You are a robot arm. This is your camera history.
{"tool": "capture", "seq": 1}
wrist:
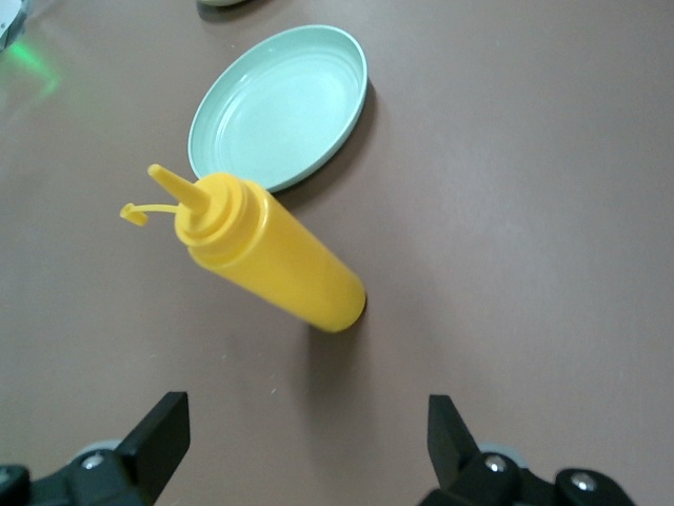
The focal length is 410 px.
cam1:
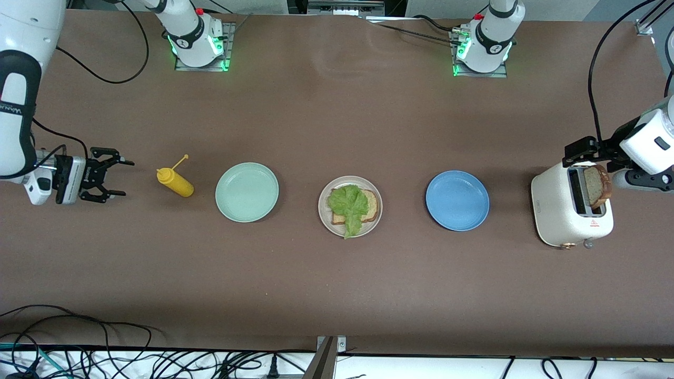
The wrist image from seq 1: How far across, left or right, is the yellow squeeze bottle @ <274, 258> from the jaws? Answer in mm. Close to 20 millimeters to the left.
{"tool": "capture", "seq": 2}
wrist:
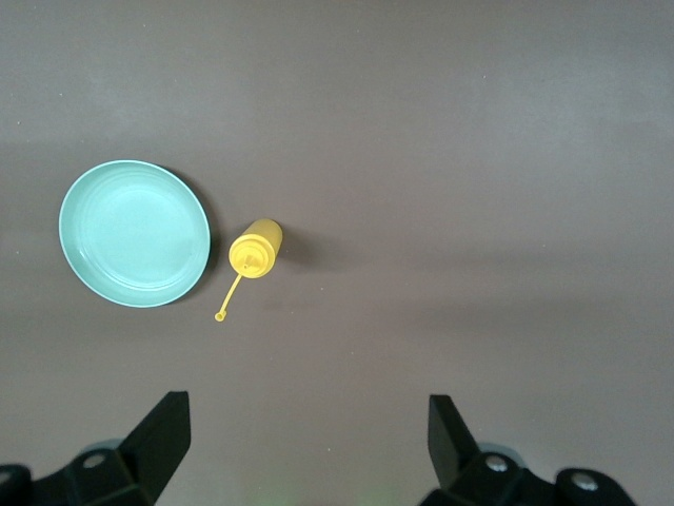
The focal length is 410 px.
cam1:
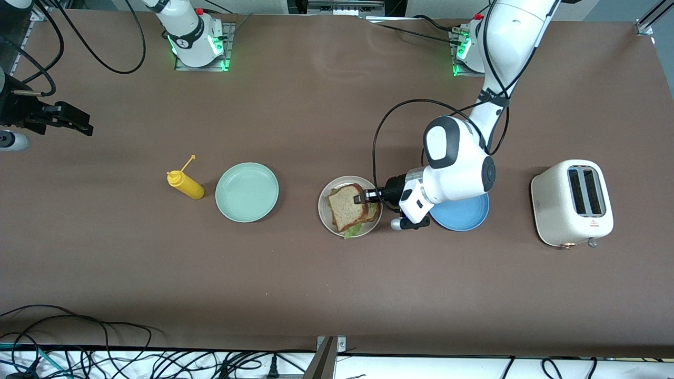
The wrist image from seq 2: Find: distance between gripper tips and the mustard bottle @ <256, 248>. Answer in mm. The gap is 272 millimeters.
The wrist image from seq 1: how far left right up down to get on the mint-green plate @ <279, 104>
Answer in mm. 48 millimeters to the left and 183 millimeters up, then it's aligned.
